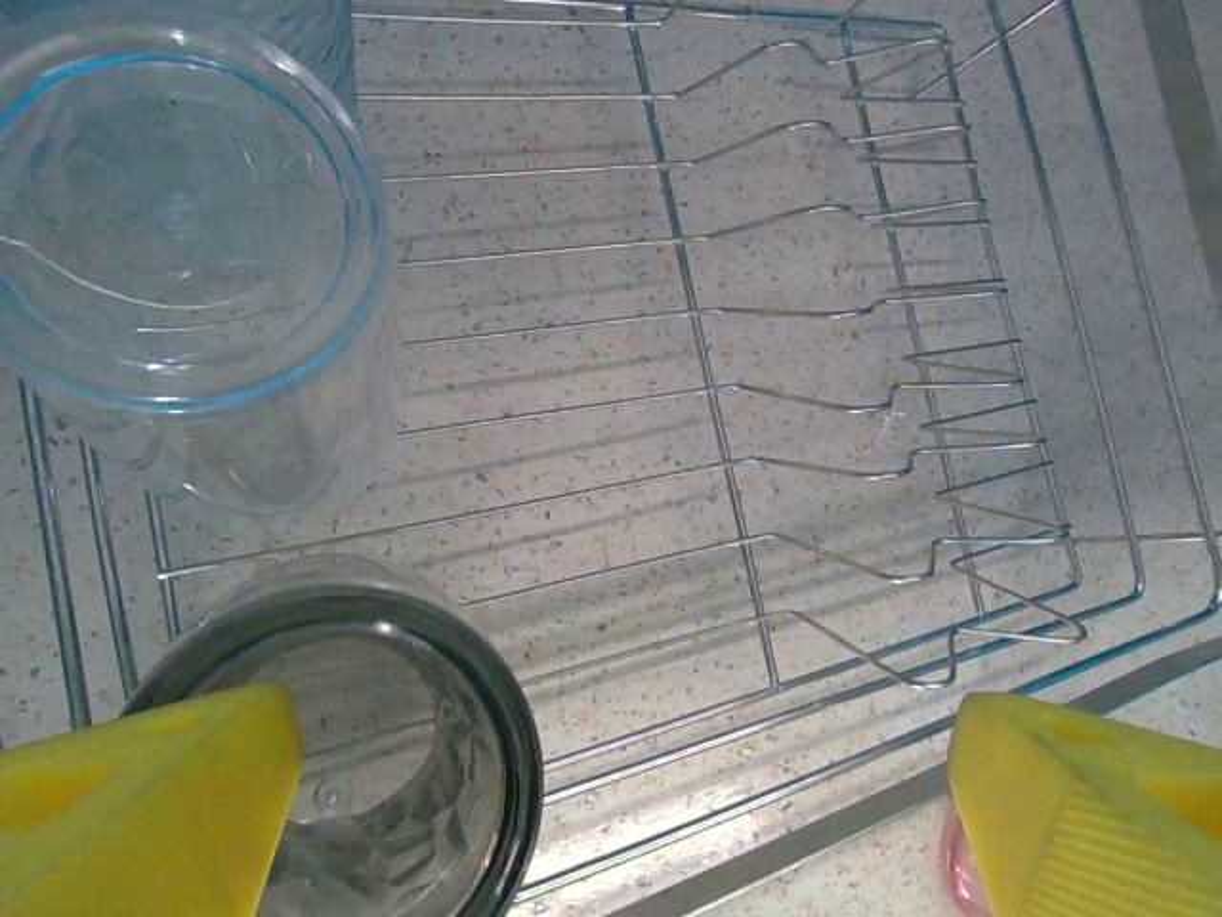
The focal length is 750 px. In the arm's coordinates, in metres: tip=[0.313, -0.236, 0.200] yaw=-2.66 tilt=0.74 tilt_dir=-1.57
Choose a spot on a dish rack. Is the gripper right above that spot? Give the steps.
Dish rack: pixel (833, 554)
Going straight down, the gripper lands at: (422, 634)
Offset right in the image ≈ 0.175 m
Offset up in the image ≈ 0.030 m
Image right, in the arm's axes = (cos(yaw), sin(yaw)) = (cos(-2.66), sin(-2.66)) = (-0.886, -0.463)
Image up, in the arm's axes = (-sin(yaw), cos(yaw)) = (0.463, -0.886)
Move = offset right * image right + offset up * image up = 0.175 * (-0.886, -0.463) + 0.030 * (0.463, -0.886) = (-0.141, -0.108) m
Target = tip + move = (0.313, -0.236) + (-0.141, -0.108) = (0.172, -0.344) m
Length of the move = sqrt((-0.141)^2 + (-0.108)^2) = 0.178 m
Lined up (within 0.02 m)? 0.178 >= 0.02, so no
